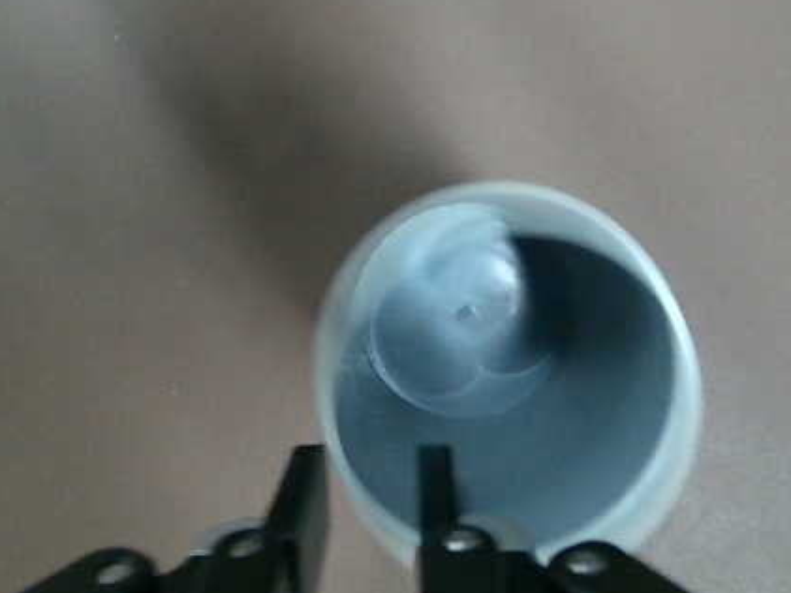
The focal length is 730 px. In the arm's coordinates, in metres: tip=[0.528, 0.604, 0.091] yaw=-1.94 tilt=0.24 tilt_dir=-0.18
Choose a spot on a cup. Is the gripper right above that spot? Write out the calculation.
Cup: at (566, 383)
Going straight down, the gripper lands at: (374, 477)
Error right in the image ≈ 0.053 m
Error up in the image ≈ 0.015 m
Image right, in the arm's axes = (cos(yaw), sin(yaw)) = (cos(-1.94), sin(-1.94)) = (-0.361, -0.933)
Image up, in the arm's axes = (-sin(yaw), cos(yaw)) = (0.933, -0.361)
Move = error right * image right + error up * image up = 0.053 * (-0.361, -0.933) + 0.015 * (0.933, -0.361) = (-0.005, -0.055) m
Target = tip + move = (0.528, 0.604) + (-0.005, -0.055) = (0.523, 0.549) m
Distance to move = sqrt((-0.005)^2 + (-0.055)^2) = 0.055 m
Lined up (within 0.02 m)? 0.055 >= 0.02, so no
